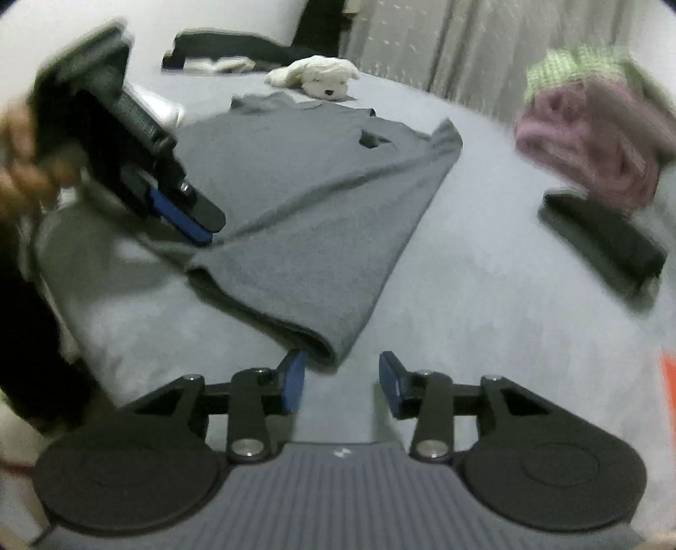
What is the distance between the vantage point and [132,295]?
0.578ft

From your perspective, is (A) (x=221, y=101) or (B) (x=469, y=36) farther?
(B) (x=469, y=36)

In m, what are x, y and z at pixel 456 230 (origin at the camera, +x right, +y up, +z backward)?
(0.124, 0.055, -0.320)

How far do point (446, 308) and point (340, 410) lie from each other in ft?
0.390

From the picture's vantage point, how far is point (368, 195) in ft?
1.023

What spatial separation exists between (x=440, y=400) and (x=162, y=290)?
0.604 feet

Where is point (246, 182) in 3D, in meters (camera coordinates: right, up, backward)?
(-0.095, 0.098, -0.292)

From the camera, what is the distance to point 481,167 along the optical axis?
1.763 feet

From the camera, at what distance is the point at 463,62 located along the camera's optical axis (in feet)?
5.766

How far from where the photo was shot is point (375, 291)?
0.707 feet

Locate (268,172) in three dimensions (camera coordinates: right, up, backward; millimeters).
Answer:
(-79, 116, -313)

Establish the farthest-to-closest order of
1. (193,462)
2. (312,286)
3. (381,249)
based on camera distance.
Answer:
(381,249)
(312,286)
(193,462)

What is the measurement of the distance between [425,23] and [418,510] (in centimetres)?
265.8

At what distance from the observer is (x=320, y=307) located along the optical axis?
0.641ft

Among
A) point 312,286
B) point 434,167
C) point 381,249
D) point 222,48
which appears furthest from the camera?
point 222,48

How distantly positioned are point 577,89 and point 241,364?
107.1 centimetres

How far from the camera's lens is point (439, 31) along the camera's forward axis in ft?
5.533

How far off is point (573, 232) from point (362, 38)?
251.5cm

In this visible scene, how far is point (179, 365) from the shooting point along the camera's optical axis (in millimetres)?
152

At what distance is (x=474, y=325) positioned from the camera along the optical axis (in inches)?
8.64

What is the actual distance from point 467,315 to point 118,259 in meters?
0.272

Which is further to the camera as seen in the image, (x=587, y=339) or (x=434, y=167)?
(x=434, y=167)

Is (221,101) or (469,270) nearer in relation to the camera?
(469,270)
